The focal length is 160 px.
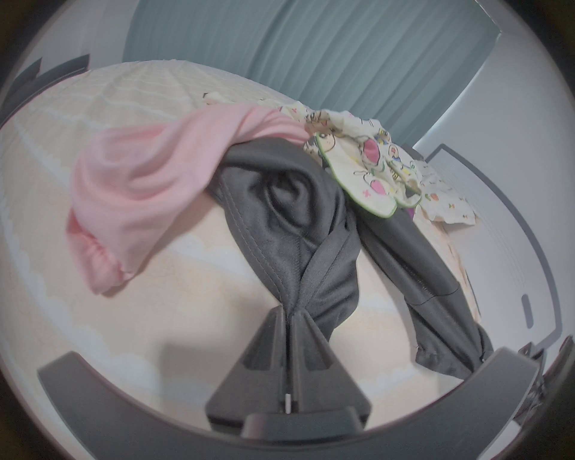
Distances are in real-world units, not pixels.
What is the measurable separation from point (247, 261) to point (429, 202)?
2.792 ft

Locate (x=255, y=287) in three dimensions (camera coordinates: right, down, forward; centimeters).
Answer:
(-1.9, 3.6, 9.1)

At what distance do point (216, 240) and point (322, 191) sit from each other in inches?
3.09

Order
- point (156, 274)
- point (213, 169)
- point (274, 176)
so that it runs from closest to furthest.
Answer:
point (156, 274) → point (213, 169) → point (274, 176)

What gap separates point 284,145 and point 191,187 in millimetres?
76

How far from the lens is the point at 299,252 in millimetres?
104

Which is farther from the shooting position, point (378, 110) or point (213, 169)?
point (378, 110)

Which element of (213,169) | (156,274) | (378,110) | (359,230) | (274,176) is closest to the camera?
(156,274)

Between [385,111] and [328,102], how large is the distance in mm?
518

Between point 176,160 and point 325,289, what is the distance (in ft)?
0.39

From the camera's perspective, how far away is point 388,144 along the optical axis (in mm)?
207

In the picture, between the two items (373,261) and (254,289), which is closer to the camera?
(254,289)

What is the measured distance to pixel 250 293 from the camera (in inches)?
3.44

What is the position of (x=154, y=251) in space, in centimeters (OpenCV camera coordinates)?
(-7.7, 1.3, 7.3)

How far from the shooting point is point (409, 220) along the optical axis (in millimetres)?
137

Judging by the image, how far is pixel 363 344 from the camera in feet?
0.32

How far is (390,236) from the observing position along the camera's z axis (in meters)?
0.13

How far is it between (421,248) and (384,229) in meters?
0.04

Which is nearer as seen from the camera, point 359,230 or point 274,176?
point 274,176

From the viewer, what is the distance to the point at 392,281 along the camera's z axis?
0.14 m

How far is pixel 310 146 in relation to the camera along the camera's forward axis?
13.7cm

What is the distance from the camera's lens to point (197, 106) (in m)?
0.19

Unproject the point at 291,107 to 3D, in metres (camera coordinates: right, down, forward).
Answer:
(0.007, -0.171, 0.183)
